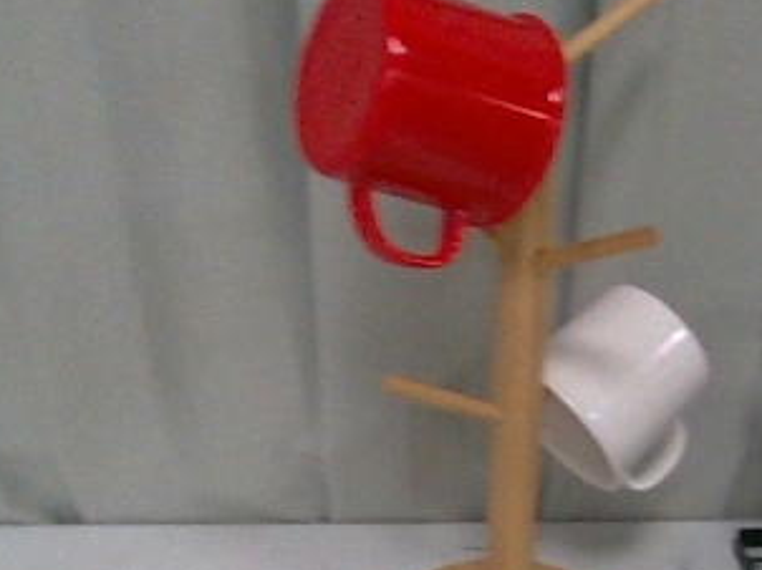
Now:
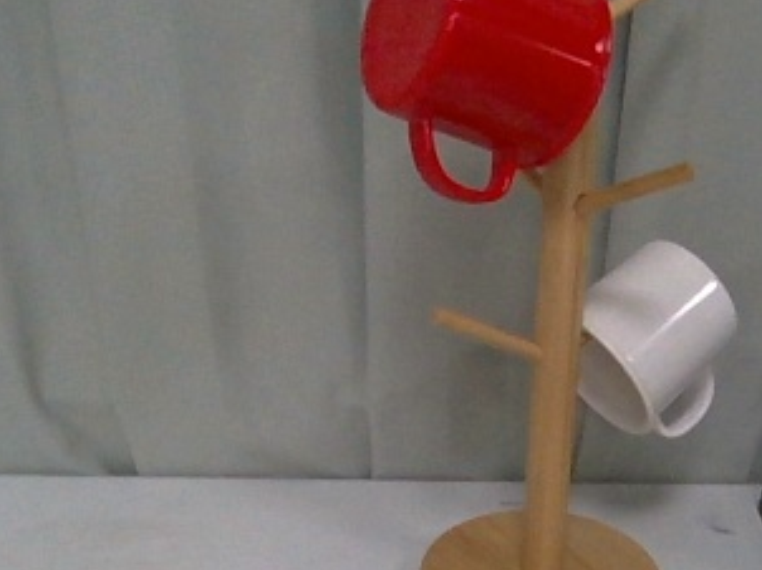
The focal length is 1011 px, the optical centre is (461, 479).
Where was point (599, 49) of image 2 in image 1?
[553, 99]
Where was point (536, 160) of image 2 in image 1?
[489, 218]
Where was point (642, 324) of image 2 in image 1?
[606, 378]
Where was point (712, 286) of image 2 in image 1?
[681, 334]
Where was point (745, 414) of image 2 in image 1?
[718, 453]
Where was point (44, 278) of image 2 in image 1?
out of view
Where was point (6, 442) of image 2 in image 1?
out of view
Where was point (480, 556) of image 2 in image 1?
out of view
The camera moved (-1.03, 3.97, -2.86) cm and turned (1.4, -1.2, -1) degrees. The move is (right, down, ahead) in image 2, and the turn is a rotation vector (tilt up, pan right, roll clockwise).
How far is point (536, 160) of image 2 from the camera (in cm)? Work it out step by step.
In image 1: (489, 218)
Lens distortion: small
Corrected for the turn = (489, 218) rotated by (-1.4, 1.2, 1) degrees = (514, 245)
Parallax in y = 245 - 160 = 85 px
Pixels from centre = 245 - 479 = -234 px
Depth = (focal length * move down - pixels from centre * move ahead) / parallax = (1011 * 3.97 - (-234) * (-2.86)) / 85 = (4013.67 - 669.24) / 85 = 3344.43 / 85 = 39.3 cm
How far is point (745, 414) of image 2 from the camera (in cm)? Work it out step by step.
In image 1: (718, 453)
Lens distortion: small
Corrected for the turn = (718, 453) rotated by (-1.4, 1.2, 1) degrees = (741, 482)
Parallax in y = 482 - 414 = 68 px
Pixels from centre = 482 - 479 = 3 px
Depth = (focal length * move down - pixels from centre * move ahead) / parallax = (1011 * 3.97 - 3 * (-2.86)) / 68 = (4013.67 - (-8.58)) / 68 = 4022.25 / 68 = 59.2 cm
